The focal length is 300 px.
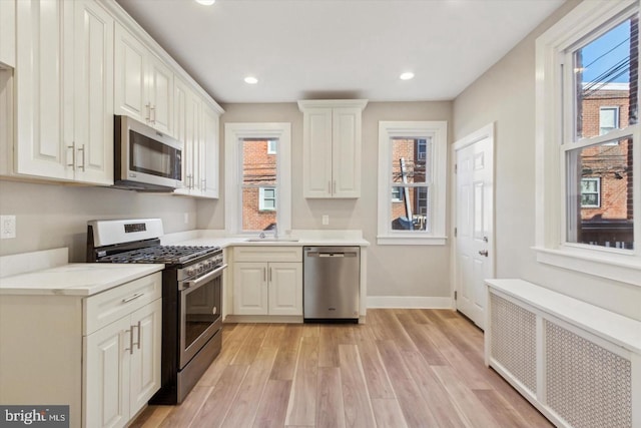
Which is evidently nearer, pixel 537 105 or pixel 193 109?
pixel 537 105

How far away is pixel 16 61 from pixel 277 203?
9.37 ft

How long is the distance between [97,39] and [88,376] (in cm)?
183

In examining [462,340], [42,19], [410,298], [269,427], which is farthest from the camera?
[410,298]

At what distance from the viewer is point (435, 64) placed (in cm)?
296

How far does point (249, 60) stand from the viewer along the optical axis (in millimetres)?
2865

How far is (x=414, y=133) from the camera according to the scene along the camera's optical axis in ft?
13.0

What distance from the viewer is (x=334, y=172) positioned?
145 inches

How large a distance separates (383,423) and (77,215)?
93.1 inches

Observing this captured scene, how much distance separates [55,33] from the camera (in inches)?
59.3

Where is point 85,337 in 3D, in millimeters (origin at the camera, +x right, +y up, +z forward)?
(-1046, -549, 1337)

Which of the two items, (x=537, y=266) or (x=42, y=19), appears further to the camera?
(x=537, y=266)

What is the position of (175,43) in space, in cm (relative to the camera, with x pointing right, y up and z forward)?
(-124, 146, 258)

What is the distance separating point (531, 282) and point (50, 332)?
309cm

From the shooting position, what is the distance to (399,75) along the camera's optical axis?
10.4ft

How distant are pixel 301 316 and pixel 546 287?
2.29 m

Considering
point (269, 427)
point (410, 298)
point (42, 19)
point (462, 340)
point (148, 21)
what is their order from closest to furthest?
point (42, 19) < point (269, 427) < point (148, 21) < point (462, 340) < point (410, 298)

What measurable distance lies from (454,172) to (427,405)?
2792mm

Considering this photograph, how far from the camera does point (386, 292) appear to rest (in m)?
3.94

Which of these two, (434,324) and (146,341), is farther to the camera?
(434,324)

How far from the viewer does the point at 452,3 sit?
208 centimetres

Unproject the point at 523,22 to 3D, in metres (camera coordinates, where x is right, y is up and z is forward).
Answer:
(1.56, 1.47, 2.31)

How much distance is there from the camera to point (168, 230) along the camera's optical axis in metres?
3.18
